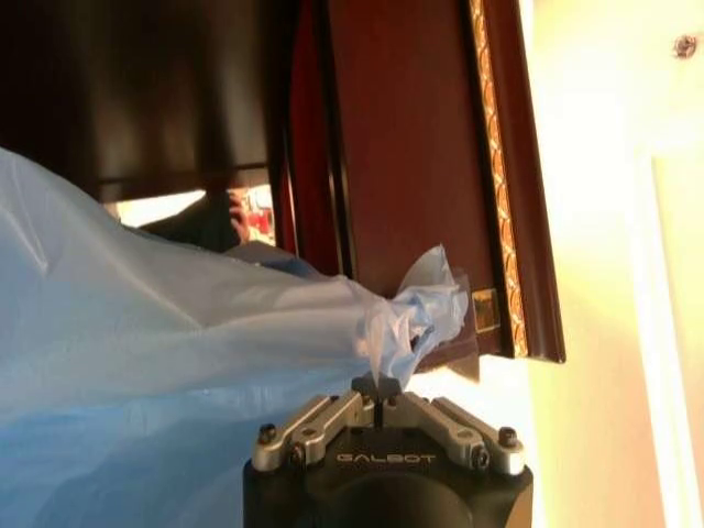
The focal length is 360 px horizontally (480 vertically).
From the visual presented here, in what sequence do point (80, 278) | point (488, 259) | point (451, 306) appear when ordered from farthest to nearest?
point (488, 259) → point (451, 306) → point (80, 278)

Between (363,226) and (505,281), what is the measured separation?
12.5 centimetres

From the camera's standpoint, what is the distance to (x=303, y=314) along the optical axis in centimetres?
20.8

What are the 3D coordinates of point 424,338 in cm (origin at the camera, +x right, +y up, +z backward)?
(5.0, -4.0, -26.7)

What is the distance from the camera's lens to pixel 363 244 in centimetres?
29.1

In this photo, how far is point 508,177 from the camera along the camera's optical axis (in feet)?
1.00

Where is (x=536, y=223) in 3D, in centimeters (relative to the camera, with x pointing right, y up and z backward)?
(15.1, 2.7, -30.1)

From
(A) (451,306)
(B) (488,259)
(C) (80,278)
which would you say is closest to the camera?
(C) (80,278)

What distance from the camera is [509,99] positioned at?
0.31 m

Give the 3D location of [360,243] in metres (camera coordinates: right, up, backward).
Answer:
(0.002, 0.014, -0.291)

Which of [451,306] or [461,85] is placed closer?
[451,306]

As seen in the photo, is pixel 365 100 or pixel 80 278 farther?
pixel 365 100

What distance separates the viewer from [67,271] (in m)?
0.18

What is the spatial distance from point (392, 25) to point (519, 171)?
0.480ft

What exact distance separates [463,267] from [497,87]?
0.402ft

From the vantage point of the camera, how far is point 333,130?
11.82 inches

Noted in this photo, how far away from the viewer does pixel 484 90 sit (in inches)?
12.29

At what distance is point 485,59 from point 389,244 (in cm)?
15.1

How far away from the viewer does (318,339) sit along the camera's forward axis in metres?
0.21

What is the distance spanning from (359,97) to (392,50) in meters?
0.05

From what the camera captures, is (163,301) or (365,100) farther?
(365,100)

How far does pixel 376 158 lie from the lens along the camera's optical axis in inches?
11.97
